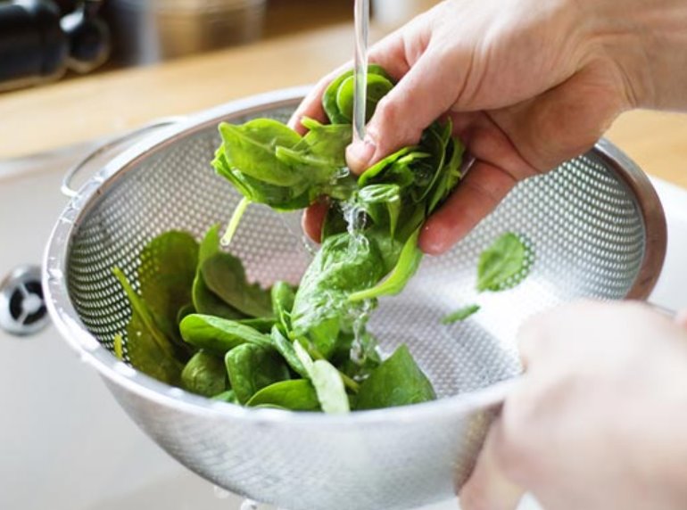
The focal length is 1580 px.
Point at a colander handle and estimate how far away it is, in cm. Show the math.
Location: (111, 148)
Endpoints: (60, 186), (184, 117)
Size in pixels = √((184 − 60)² + (186 − 117)²) = 142 px
True size ≈ 7.1 cm
Depth = focal length × true size / size in pixels = 1580 × 7.1 / 142 = 79.0 cm
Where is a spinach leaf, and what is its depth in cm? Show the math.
Location: (334, 290)
Endpoints: (310, 340), (360, 234)
Size in pixels = √((360 − 310)² + (340 − 234)²) = 117 px
True size ≈ 4.9 cm
Depth = focal length × true size / size in pixels = 1580 × 4.9 / 117 = 66.2 cm
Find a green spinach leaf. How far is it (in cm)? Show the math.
Location: (168, 277)
Endpoints: (165, 334), (171, 231)
Size in pixels = √((171 − 165)² + (334 − 231)²) = 103 px
True size ≈ 4.9 cm
Depth = focal length × true size / size in pixels = 1580 × 4.9 / 103 = 75.2 cm
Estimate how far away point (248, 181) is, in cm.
67.4
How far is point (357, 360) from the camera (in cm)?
69.7
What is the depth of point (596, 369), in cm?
52.6
